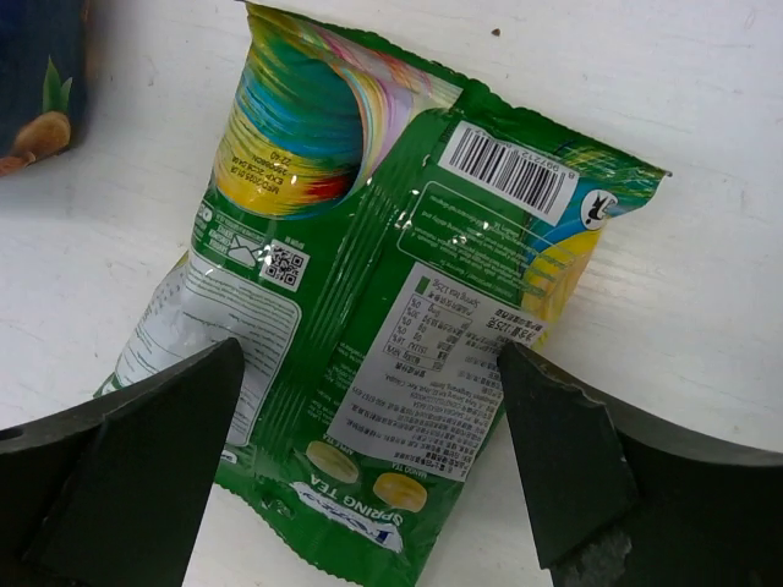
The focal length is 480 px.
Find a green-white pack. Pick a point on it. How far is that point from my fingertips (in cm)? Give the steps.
Where the fingertips would meet: pixel (371, 354), depth ≈ 14.9 cm
Green-white pack: pixel (398, 223), depth ≈ 12.8 cm
Ahead = object depth − fingertip depth = 12.8 − 14.9 = -2.1 cm
Right of the fingertips ≈ 0.8 cm
Down from the fingertips ≈ -3.7 cm
Total distance = √(ahead² + right² + down²) = √((-2.1)² + 0.8² + (-3.7)²) = 4.3 cm
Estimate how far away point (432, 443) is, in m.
0.144
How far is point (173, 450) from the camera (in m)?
0.104
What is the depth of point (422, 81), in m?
0.129
